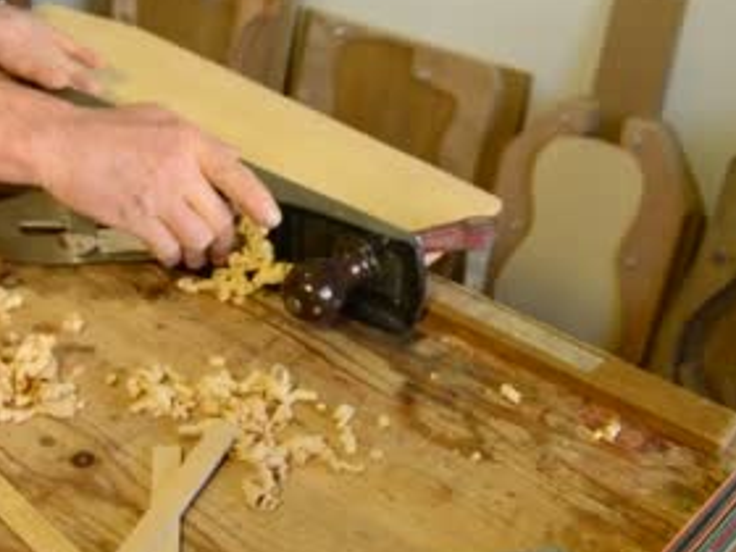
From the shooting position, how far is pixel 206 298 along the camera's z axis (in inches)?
46.3

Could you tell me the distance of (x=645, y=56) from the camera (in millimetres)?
2149

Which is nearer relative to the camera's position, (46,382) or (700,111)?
(46,382)

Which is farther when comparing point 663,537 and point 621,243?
point 621,243

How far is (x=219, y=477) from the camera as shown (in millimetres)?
951

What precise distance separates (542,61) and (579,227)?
37cm

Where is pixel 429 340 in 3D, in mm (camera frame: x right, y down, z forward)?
(64, 67, 1136)

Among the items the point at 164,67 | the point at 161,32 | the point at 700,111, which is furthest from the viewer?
the point at 161,32

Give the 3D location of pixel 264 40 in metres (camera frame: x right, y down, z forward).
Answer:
(-0.26, -0.59, 2.66)

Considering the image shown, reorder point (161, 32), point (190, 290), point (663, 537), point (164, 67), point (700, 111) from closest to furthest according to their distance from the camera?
point (663, 537) < point (190, 290) < point (164, 67) < point (700, 111) < point (161, 32)

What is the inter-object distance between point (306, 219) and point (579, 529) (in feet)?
1.40

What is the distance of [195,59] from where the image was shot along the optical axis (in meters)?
1.52

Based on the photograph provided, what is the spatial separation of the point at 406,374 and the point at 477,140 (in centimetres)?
140

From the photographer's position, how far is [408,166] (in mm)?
1292

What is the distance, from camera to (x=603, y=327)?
7.50ft

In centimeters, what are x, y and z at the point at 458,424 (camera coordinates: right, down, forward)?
(8, 14, 102)

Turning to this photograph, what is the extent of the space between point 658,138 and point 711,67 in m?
0.16

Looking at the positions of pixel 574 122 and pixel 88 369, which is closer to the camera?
pixel 88 369

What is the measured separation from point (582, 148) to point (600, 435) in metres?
1.29

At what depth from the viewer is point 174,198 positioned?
3.49ft

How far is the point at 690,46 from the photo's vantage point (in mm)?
2129

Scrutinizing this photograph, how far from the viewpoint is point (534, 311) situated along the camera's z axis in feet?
7.78

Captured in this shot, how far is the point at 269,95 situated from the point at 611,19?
39.4 inches
